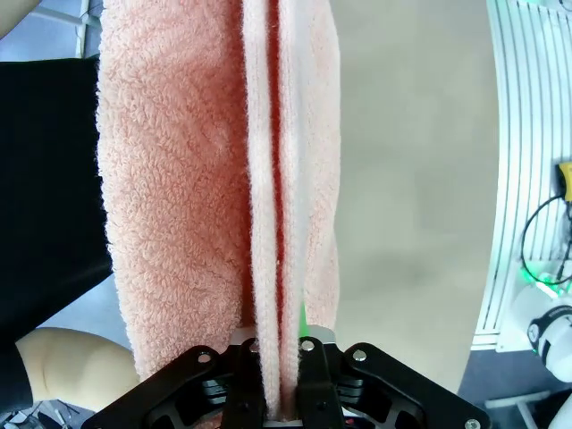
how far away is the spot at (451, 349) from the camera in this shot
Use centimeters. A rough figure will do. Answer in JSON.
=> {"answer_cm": 53}
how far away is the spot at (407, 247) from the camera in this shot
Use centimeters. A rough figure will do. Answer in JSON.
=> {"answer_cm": 51}
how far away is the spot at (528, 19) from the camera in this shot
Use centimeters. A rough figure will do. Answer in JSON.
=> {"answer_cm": 47}
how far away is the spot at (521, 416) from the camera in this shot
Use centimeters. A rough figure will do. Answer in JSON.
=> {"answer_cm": 141}
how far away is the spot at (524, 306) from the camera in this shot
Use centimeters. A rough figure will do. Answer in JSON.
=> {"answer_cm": 57}
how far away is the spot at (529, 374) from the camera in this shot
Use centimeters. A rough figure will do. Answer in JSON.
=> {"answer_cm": 145}
